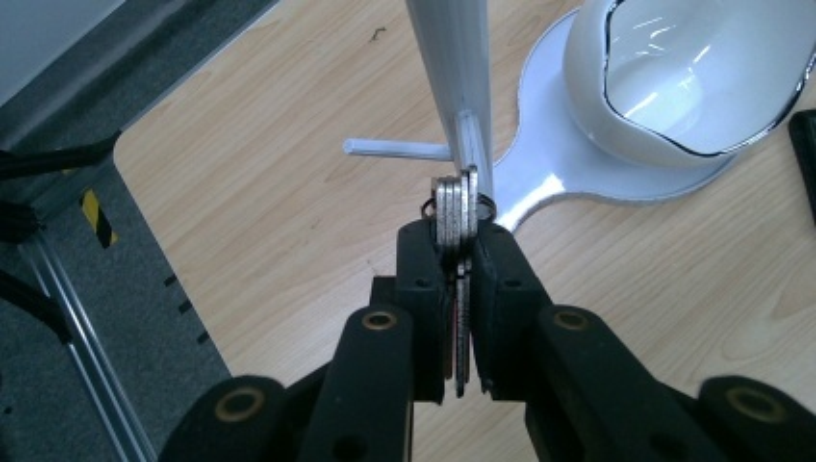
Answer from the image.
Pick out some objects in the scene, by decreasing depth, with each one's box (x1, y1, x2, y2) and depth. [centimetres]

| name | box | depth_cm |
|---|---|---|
| black plastic object | [0, 200, 42, 244] | 116.3 |
| black plastic object | [0, 270, 71, 343] | 105.3 |
| black plastic object | [0, 131, 121, 181] | 103.0 |
| white saucer | [493, 12, 733, 231] | 31.5 |
| white ceramic cup | [564, 0, 816, 167] | 30.4 |

